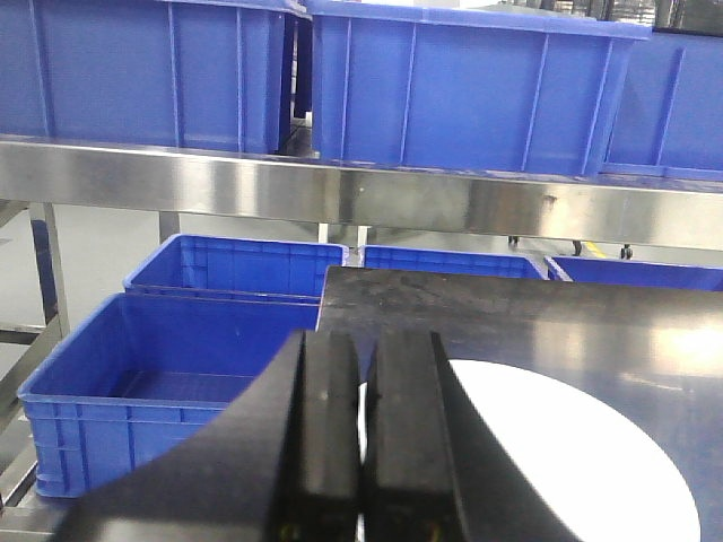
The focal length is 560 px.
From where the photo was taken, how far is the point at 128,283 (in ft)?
3.567

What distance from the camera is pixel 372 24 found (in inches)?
21.77

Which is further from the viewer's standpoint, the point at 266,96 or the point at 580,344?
the point at 266,96

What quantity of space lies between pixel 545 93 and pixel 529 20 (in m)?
0.072

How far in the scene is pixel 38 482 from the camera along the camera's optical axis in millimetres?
819

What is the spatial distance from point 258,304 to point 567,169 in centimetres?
65.1

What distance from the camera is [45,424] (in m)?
0.781

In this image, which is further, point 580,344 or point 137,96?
point 137,96

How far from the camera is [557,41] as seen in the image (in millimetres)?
561

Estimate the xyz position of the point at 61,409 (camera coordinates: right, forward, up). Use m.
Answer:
(-0.391, 0.769, -0.225)

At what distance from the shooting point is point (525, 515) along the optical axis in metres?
0.067

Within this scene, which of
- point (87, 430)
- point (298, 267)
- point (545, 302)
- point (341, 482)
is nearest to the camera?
point (341, 482)

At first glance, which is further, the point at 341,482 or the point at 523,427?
the point at 523,427

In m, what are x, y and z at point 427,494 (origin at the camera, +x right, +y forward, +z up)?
(0.010, 0.073, -0.032)

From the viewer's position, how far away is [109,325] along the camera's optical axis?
102.5 cm

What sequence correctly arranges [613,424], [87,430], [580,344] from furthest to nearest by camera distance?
[87,430] > [580,344] > [613,424]

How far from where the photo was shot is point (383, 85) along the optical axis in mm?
572

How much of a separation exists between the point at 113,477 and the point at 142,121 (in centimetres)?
54.7

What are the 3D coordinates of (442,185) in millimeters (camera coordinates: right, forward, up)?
(92, 558, 58)

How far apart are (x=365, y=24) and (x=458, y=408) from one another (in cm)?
52.1

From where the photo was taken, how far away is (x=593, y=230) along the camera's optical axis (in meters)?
0.568

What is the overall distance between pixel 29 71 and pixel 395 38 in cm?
36.2

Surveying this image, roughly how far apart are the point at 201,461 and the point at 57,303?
59.04 inches
